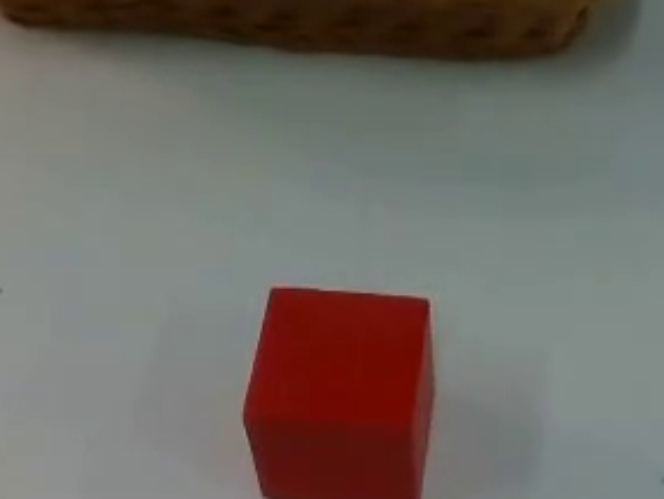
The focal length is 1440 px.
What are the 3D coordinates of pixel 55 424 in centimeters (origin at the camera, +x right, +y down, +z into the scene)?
(-8.9, 5.7, 47.6)

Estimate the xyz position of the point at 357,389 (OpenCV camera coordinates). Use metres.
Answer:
(0.007, 0.040, 0.412)

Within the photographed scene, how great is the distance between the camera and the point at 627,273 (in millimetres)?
495

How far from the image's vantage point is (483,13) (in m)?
0.53

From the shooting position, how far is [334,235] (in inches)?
20.38

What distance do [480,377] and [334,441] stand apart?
0.08m

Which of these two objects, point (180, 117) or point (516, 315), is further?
point (180, 117)

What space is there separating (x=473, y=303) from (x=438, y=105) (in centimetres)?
9.9

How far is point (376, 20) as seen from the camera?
549 millimetres

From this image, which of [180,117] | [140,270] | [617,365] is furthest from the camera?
[180,117]

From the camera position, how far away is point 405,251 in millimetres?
510

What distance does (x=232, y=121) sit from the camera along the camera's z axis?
559mm

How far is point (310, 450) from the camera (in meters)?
0.42

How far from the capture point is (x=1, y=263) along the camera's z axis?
522mm

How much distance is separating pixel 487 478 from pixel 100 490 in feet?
0.40

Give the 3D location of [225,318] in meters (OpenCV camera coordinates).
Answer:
(-0.036, 0.024, 0.498)

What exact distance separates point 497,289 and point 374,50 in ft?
0.42

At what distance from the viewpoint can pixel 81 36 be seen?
597 millimetres

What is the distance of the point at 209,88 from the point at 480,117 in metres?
0.11

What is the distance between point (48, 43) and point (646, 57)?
24.0cm

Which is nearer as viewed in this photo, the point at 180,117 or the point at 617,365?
the point at 617,365

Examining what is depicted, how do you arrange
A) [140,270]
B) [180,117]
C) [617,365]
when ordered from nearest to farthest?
[617,365] → [140,270] → [180,117]
